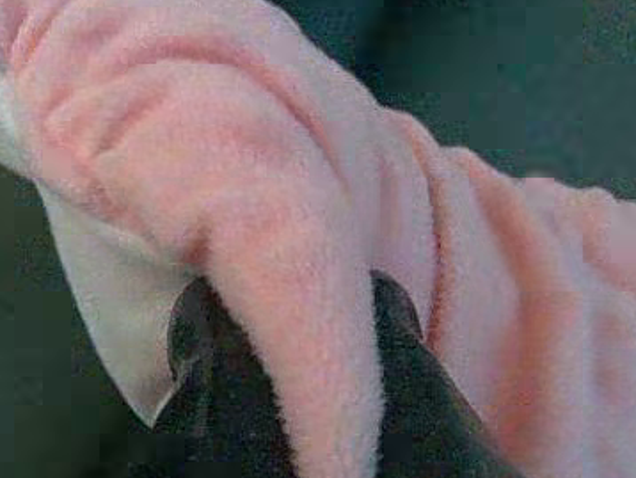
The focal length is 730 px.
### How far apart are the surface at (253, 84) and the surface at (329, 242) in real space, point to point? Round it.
3 cm

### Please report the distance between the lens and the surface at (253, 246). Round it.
7 cm

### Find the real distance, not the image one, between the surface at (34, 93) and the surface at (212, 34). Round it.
3 cm

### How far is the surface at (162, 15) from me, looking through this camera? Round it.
11 cm

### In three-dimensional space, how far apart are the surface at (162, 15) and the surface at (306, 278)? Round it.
6 cm

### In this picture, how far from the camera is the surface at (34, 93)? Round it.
11 cm

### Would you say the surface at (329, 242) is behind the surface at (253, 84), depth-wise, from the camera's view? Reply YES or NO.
NO

